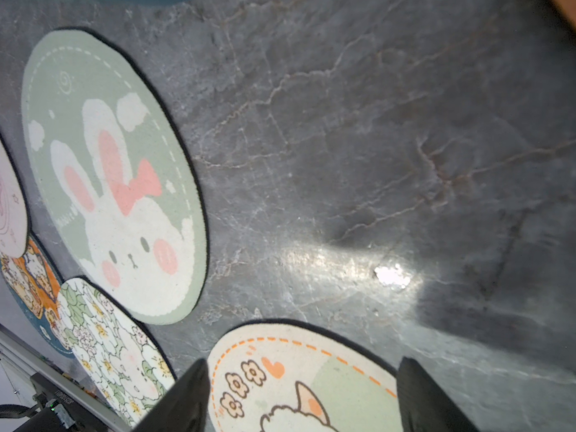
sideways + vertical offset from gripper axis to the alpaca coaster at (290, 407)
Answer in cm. It's 0.6 centimetres left and 7.0 centimetres down.
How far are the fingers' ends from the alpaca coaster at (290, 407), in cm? Around 7.9 centimetres, I'd say.
